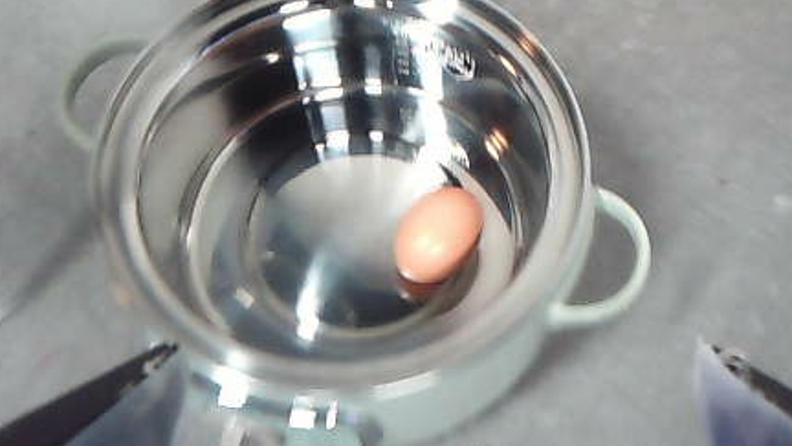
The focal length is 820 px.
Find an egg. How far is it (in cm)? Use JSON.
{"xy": [439, 230], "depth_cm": 45.7}
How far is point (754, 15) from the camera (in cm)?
59.9
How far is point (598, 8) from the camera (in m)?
0.60
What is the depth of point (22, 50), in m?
0.57
